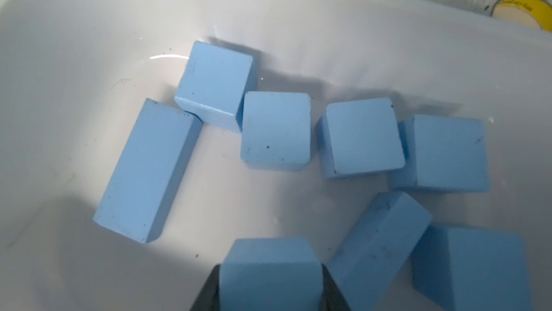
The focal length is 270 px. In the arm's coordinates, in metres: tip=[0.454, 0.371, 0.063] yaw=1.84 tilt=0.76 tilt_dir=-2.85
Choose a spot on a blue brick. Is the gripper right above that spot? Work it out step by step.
Blue brick: at (136, 203)
Going straight down, the gripper lands at: (265, 275)
Error right in the image ≈ -0.060 m
Error up in the image ≈ 0.022 m
Image right, in the arm's axes = (cos(yaw), sin(yaw)) = (cos(1.84), sin(1.84)) = (-0.266, 0.964)
Image up, in the arm's axes = (-sin(yaw), cos(yaw)) = (-0.964, -0.266)
Move = error right × image right + error up × image up = -0.060 × (-0.266, 0.964) + 0.022 × (-0.964, -0.266) = (-0.005, -0.064) m
New position = tip + move = (0.454, 0.371) + (-0.005, -0.064) = (0.449, 0.307) m
Length of the move = √((-0.005)² + (-0.064)²) = 0.064 m
Lined up (within 0.02 m)? 0.064 ≥ 0.02, so no
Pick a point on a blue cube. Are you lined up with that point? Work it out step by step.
Blue cube: at (468, 263)
Going straight down, the gripper lands at: (265, 275)
Error right in the image ≈ 0.080 m
Error up in the image ≈ 0.003 m
Image right, in the arm's axes = (cos(yaw), sin(yaw)) = (cos(1.84), sin(1.84)) = (-0.266, 0.964)
Image up, in the arm's axes = (-sin(yaw), cos(yaw)) = (-0.964, -0.266)
Move = error right × image right + error up × image up = 0.080 × (-0.266, 0.964) + 0.003 × (-0.964, -0.266) = (-0.024, 0.076) m
New position = tip + move = (0.454, 0.371) + (-0.024, 0.076) = (0.430, 0.447) m
Length of the move = √((-0.024)² + 0.076²) = 0.080 m
Lined up (within 0.02 m)? 0.080 ≥ 0.02, so no
